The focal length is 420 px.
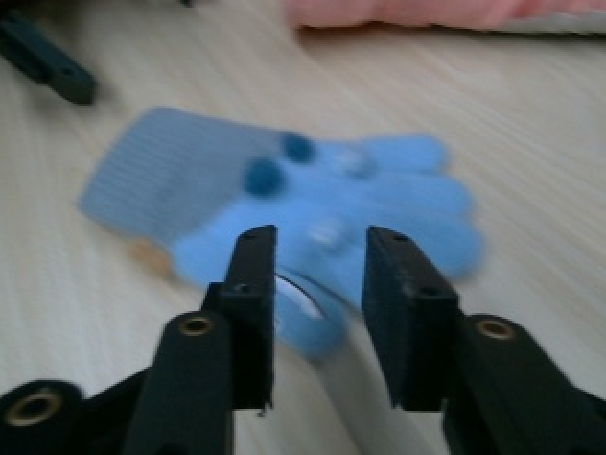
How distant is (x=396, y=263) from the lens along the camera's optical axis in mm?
82

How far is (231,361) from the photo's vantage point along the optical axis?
0.061 metres

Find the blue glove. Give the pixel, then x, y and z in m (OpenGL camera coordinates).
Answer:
[296, 217], at (-0.002, 0.003, -0.138)

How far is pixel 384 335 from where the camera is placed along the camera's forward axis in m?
0.085

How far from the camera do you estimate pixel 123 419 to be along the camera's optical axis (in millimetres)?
61

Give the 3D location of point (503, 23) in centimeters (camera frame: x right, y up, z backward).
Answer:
(8.4, 8.5, -17.8)

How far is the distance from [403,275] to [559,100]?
0.442ft

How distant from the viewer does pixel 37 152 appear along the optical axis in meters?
0.178

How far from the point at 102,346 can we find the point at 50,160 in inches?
3.64

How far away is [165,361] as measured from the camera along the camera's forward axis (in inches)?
2.38

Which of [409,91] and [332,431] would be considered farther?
[409,91]

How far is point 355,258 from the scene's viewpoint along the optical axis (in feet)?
0.439

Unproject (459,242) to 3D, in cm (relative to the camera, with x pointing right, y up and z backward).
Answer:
(5.0, -0.5, -13.6)

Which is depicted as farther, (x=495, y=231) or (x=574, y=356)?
(x=495, y=231)

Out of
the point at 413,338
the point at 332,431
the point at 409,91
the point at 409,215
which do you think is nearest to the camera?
the point at 413,338

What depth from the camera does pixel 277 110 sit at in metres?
0.177

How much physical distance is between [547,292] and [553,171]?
0.047 metres

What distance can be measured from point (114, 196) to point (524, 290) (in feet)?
0.454
